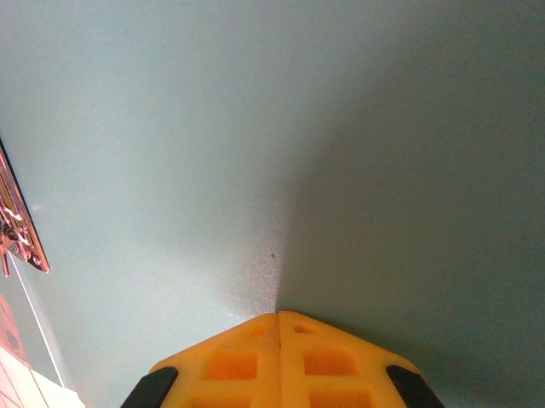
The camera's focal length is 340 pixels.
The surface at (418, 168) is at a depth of 60 mm.
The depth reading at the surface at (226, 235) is 92 mm.
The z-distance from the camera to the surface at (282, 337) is 74 mm.
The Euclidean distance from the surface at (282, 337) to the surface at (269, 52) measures 61 mm.
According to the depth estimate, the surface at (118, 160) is 109 mm from the camera.
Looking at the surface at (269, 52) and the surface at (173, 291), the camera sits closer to the surface at (269, 52).
